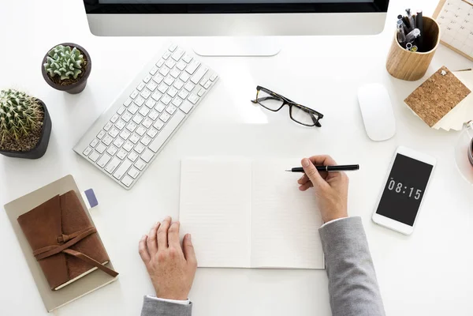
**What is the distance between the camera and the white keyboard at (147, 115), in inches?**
about 51in

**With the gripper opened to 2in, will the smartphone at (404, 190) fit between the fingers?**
no

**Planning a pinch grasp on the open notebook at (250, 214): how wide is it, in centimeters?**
about 29cm

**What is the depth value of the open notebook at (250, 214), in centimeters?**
about 126cm

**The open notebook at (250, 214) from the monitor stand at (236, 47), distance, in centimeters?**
about 35cm

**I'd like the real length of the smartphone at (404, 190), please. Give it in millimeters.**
about 153mm

